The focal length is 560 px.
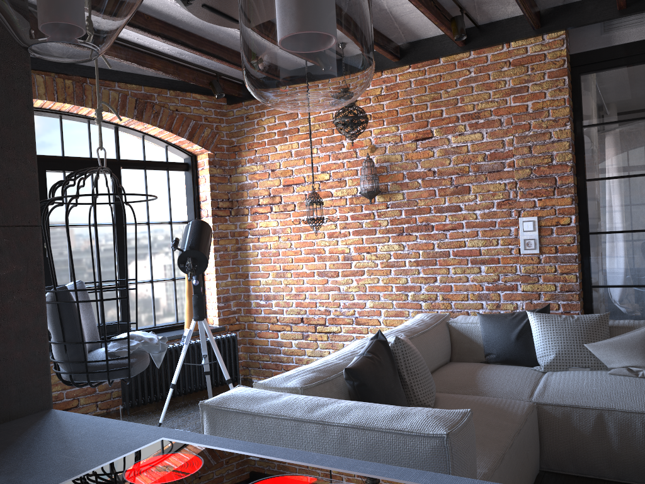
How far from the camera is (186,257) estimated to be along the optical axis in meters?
3.94

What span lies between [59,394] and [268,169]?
2492 mm

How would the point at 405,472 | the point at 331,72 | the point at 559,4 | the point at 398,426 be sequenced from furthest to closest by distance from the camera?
1. the point at 559,4
2. the point at 398,426
3. the point at 405,472
4. the point at 331,72

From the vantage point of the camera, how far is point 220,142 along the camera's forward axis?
520 centimetres

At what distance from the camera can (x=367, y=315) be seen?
461cm

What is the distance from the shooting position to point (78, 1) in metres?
1.04

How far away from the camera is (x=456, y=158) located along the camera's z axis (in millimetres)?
4176

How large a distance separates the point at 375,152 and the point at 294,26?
384cm

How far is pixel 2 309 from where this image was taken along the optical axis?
1430 mm

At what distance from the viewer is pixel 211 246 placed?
5150 millimetres

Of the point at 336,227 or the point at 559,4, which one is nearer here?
the point at 559,4

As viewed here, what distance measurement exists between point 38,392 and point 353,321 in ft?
11.0

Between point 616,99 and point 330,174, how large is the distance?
2183 mm

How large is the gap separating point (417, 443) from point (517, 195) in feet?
8.74

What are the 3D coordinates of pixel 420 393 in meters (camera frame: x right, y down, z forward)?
(0.48, 0.72, 2.73)

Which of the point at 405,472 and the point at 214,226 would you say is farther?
the point at 214,226

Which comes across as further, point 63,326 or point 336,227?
point 336,227

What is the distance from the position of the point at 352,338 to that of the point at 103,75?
2.93m

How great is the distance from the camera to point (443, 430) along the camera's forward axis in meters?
1.73

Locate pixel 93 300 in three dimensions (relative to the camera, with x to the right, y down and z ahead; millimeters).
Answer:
(-1127, 272, 2750)

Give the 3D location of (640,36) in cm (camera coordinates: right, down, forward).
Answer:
(210, -138, 370)

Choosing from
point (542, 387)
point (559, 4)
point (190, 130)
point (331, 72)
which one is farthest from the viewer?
point (190, 130)

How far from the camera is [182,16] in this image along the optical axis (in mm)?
3547
